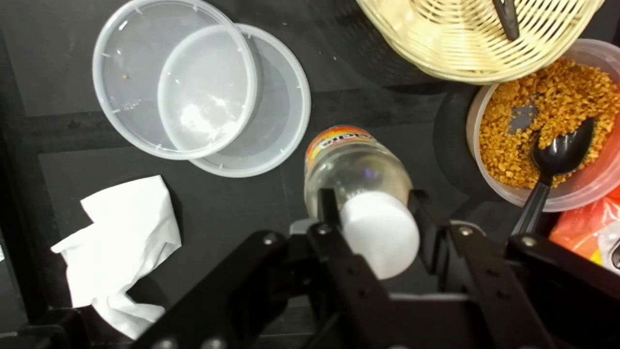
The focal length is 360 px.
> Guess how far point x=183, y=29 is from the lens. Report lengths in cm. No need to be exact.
The distance between the lens and point x=183, y=29 is 26 cm.
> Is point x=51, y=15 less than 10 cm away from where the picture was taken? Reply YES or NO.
NO
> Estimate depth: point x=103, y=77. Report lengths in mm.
Point x=103, y=77 appears at a camera distance of 266 mm.
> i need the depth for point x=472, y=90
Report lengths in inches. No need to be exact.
Point x=472, y=90 sits 11 in from the camera.
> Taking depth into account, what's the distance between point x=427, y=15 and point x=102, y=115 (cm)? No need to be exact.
From point x=427, y=15 to point x=102, y=115 it is 26 cm.
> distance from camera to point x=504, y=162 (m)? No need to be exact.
Point x=504, y=162 lies at roughly 0.27 m from the camera.
